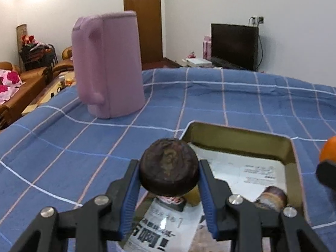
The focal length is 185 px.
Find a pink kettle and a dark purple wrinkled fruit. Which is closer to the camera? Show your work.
Pink kettle: pixel (109, 66), depth ≈ 32.8 cm
Dark purple wrinkled fruit: pixel (169, 167), depth ≈ 10.4 cm
Depths: 10.4 < 32.8
Answer: dark purple wrinkled fruit
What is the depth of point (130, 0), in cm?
351.0
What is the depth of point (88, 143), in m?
0.288
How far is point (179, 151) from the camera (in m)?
0.108
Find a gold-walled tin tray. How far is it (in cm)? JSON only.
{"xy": [290, 151], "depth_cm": 20.0}
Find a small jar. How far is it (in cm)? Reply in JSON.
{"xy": [272, 197], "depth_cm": 14.7}
